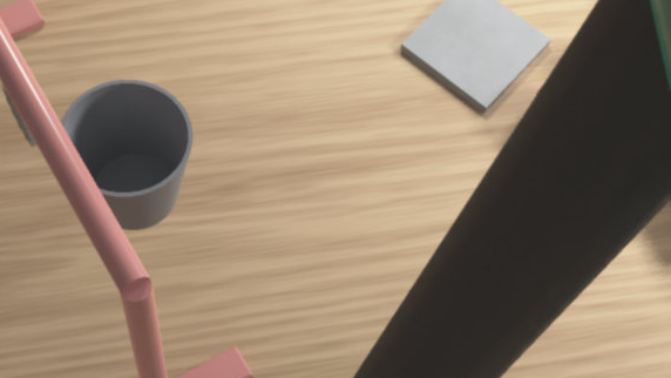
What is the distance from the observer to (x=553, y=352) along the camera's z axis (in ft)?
3.673

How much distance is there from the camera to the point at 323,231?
1.156 metres

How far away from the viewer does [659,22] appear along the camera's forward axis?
1.285ft

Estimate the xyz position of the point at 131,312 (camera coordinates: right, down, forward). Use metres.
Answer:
(-0.132, 0.080, 0.845)

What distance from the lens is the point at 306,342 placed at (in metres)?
1.109

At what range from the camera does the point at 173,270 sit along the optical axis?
113.0 cm

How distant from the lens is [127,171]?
96.5 cm

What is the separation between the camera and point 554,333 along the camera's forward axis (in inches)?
44.39

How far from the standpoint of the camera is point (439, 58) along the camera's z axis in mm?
1233

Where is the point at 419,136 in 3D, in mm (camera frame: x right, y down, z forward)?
(78, -48, 1205)

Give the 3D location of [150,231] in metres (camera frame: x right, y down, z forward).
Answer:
(-0.162, 0.038, 1.145)

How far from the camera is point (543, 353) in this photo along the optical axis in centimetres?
111.9
